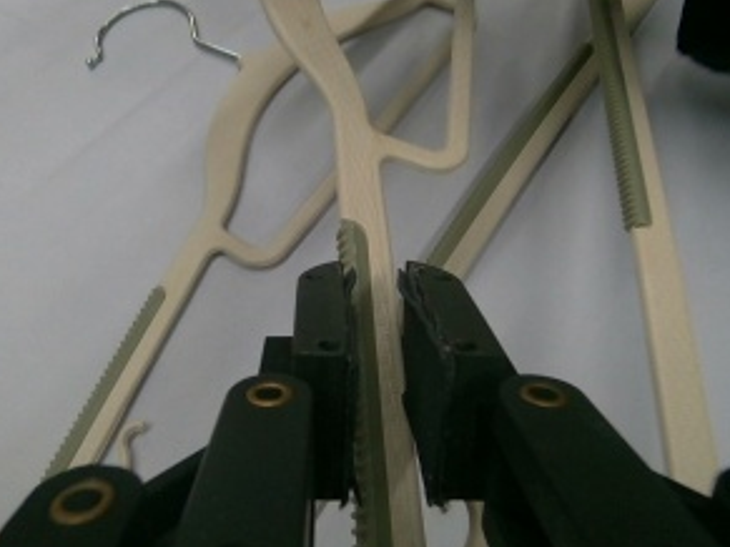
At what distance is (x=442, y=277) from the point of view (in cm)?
10.3

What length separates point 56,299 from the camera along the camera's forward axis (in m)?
0.182

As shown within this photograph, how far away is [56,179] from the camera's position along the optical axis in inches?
8.19

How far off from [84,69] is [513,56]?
0.619ft

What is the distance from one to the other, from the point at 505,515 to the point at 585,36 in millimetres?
222

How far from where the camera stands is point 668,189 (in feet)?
0.649

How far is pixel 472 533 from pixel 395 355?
54 millimetres

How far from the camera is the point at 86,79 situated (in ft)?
0.769

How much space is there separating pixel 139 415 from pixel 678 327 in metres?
0.166

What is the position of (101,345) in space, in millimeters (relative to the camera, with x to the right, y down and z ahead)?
(-88, 24, 174)

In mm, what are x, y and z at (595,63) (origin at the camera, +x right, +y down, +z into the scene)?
(91, -84, 225)

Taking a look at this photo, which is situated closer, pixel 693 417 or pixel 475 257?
pixel 693 417

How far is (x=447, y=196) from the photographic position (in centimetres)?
19.9

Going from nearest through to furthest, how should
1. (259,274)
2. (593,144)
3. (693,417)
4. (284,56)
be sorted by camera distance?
(693,417) < (259,274) < (593,144) < (284,56)

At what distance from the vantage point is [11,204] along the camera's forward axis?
0.203 m

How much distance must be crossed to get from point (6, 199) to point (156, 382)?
105mm

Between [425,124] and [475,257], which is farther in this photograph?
[425,124]

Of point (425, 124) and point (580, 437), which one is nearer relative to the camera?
point (580, 437)

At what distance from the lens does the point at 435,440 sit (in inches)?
3.24

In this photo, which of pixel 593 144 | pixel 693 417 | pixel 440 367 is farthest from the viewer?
pixel 593 144

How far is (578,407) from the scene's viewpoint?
7.1 cm

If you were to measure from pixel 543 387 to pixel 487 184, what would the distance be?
0.136m

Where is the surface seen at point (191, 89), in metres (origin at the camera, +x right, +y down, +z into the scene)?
(-0.075, -0.079, 0.229)
